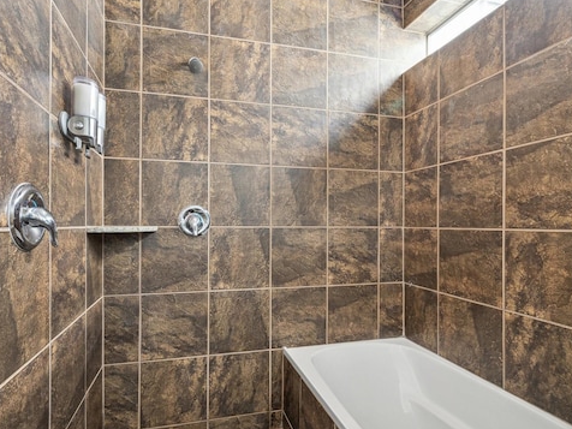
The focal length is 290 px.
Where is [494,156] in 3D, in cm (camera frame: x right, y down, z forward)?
(83, -23, 129)

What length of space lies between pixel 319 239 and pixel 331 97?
0.77m

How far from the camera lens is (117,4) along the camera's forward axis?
1331mm

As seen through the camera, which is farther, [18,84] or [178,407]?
[178,407]

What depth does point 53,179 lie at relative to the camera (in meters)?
0.80

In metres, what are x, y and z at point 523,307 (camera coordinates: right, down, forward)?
(0.87, 0.35, 1.17)

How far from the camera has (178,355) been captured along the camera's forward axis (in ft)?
4.44

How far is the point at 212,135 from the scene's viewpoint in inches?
56.5

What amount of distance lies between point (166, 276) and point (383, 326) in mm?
1231

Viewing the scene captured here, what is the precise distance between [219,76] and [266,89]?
24 centimetres

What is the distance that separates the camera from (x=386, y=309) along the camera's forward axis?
1.72 meters

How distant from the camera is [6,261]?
1.90 ft

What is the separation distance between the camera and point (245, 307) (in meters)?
1.46

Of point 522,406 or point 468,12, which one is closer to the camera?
point 522,406

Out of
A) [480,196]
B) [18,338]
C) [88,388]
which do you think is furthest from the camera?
[480,196]

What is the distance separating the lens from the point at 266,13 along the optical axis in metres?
1.55

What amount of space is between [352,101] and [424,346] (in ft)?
4.51

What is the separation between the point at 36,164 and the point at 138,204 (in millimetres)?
626

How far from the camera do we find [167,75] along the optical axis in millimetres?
1386

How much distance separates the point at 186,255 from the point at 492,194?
4.43 feet

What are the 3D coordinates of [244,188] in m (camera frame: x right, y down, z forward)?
(-0.22, -0.13, 1.47)

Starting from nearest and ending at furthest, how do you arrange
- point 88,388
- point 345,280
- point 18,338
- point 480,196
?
point 18,338 → point 88,388 → point 480,196 → point 345,280

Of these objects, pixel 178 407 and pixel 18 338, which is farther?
pixel 178 407
